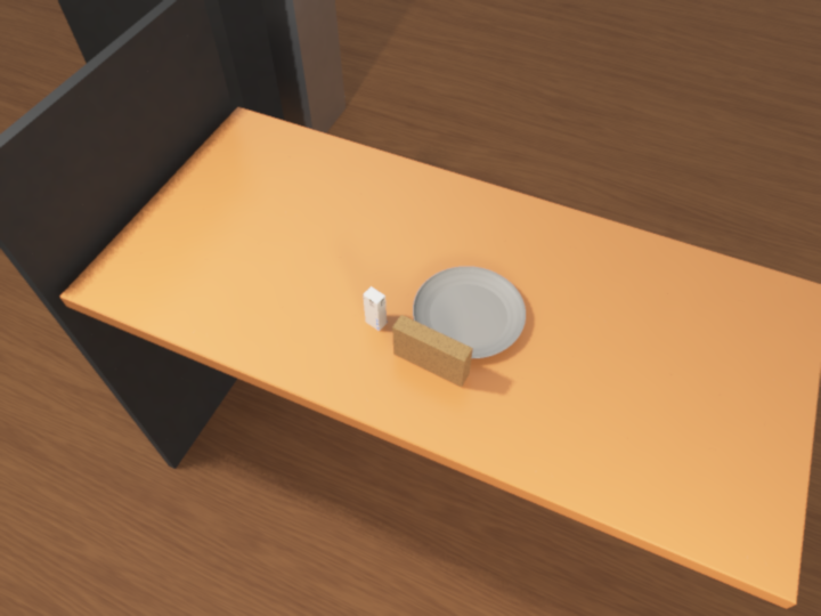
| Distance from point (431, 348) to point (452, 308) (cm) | 13.5 |
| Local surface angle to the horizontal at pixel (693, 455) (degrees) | 0 |
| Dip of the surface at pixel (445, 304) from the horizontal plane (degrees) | 0 |
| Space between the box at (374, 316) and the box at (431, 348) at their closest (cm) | 4.0 |
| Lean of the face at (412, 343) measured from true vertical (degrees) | 1 |
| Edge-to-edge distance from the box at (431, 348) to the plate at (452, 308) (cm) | 0.6 |
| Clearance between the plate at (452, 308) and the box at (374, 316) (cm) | 4.0 |
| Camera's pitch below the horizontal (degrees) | 54 |
